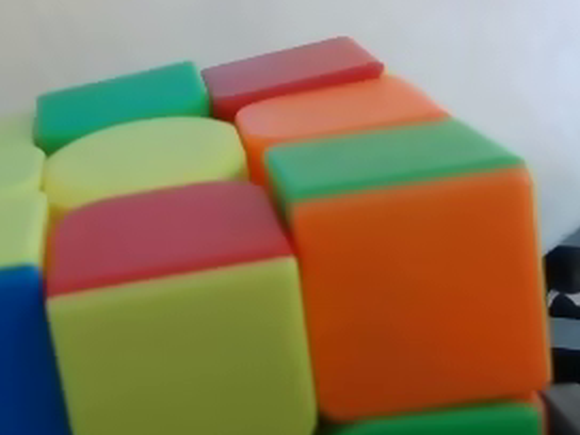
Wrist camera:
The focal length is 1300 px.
Euclidean distance the spot at (124, 175) to the cube at pixel (171, 312):
22 mm.
measured depth of the spot at (133, 310):
92 mm.
the cube at pixel (171, 312) distance from lens:
93 mm.
the spot at (124, 175) distance to camera:
111 mm.
the spot at (532, 109) distance from viewpoint:
552 mm.
farther one between the spot at (60, 65) and the spot at (186, 109):
The spot at (60, 65).
the spot at (291, 133) observed depth:
113 mm.
